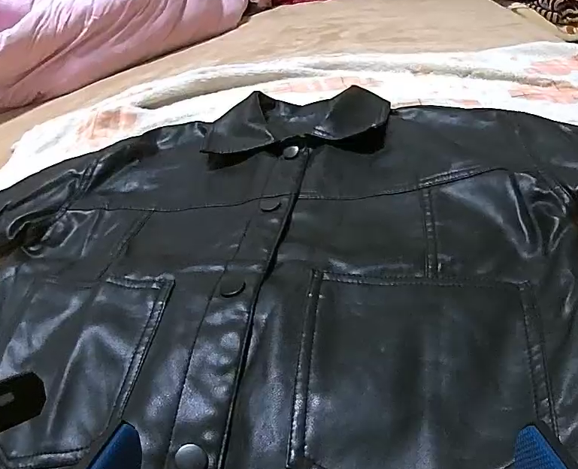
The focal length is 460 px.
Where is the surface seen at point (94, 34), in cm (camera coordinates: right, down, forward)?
(-49.4, -51.7, 102.2)

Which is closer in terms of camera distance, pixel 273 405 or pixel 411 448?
pixel 411 448

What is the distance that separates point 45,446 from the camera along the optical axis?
21.3 cm

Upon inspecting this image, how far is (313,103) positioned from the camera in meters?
0.556

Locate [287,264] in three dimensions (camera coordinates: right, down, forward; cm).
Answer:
(-0.1, 1.9, 30.0)

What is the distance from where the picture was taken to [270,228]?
13.48 inches

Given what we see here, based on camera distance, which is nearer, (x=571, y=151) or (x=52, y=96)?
(x=571, y=151)

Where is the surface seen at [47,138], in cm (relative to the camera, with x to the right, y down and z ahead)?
(-39.1, -16.6, 66.9)

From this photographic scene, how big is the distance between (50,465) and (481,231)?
0.303 meters

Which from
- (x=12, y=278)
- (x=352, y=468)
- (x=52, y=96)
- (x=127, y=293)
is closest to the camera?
(x=352, y=468)

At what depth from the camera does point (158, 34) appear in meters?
1.107

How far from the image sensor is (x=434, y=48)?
804mm

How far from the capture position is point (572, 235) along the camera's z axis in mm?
257

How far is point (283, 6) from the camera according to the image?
5.232 feet

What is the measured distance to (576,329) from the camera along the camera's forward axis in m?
0.202

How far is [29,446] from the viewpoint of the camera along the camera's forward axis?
0.214m

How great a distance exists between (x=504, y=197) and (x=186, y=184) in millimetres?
283

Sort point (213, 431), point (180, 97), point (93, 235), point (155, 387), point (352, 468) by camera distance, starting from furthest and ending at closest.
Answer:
1. point (180, 97)
2. point (93, 235)
3. point (155, 387)
4. point (213, 431)
5. point (352, 468)

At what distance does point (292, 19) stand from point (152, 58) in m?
0.445

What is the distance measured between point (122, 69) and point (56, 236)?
0.869m

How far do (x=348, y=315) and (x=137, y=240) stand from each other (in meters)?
0.199

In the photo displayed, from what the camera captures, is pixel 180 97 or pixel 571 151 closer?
pixel 571 151

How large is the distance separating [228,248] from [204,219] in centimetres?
5.8
